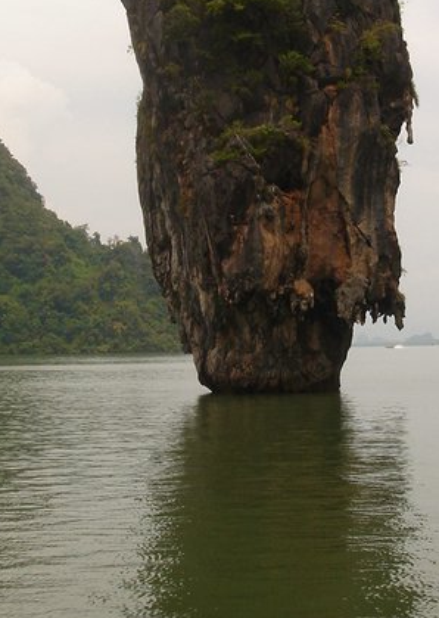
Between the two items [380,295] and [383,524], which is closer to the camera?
[383,524]

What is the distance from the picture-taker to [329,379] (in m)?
41.7

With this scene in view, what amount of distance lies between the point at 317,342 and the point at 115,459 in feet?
62.3

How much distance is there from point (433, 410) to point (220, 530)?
22.2 meters

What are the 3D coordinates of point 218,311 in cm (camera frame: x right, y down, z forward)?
(-3, 11, 3954)

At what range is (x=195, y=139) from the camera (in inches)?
1550

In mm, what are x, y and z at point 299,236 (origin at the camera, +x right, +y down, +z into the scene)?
(3025, -2722, 38096)

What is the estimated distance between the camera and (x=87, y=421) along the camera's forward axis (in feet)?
106

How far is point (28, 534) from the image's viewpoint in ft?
47.5

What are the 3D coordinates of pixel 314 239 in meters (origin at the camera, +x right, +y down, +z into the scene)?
(3.59, -2.62, 38.22)

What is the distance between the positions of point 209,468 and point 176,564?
324 inches

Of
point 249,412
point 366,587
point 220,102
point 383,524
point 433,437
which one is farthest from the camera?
point 220,102

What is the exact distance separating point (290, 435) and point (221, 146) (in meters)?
15.5

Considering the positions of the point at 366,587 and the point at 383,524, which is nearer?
the point at 366,587

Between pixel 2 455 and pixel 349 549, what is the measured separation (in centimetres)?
1271

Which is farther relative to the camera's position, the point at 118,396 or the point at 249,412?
the point at 118,396

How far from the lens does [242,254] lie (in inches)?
1481

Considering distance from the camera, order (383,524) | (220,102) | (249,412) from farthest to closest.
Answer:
(220,102) → (249,412) → (383,524)

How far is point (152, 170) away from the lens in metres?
42.9

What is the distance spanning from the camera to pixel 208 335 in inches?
1607

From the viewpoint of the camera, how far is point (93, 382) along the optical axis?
56720mm

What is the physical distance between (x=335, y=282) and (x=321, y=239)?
1.69 m

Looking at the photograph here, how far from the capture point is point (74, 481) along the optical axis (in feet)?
63.7
